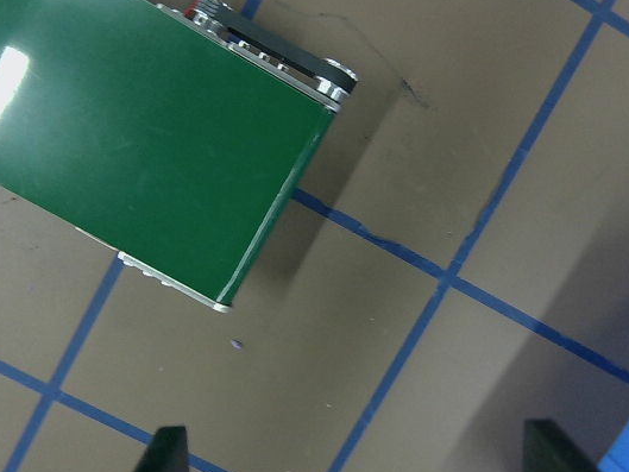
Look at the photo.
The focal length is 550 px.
Prompt: How far is point <536, 414> from where the picture was taken? A rough figure will do.
Response: About 472 millimetres.

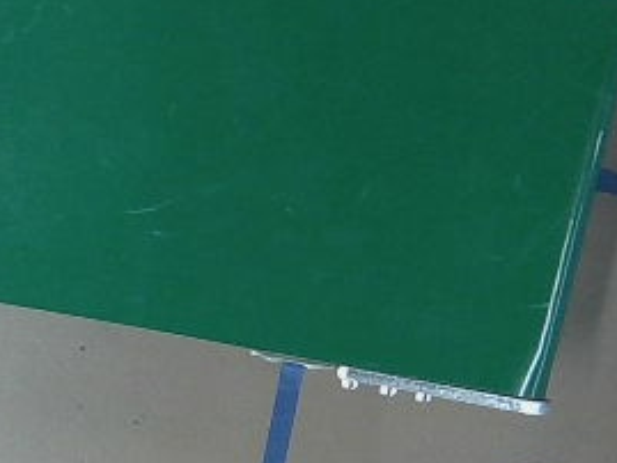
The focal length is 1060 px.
Prompt: How far is point <524, 303> from where the picture was taken? A rough figure will do.
Response: About 396 millimetres.

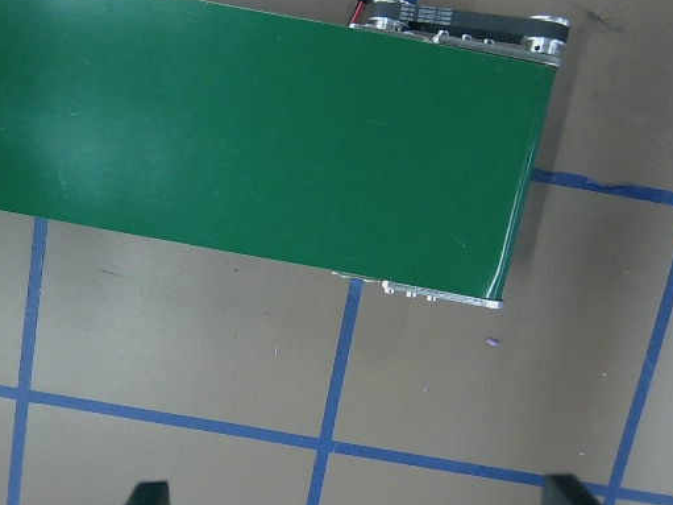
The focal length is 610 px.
Prompt: How far is point <362, 21> from where the picture was taken? A rough figure will do.
Response: About 434 millimetres.

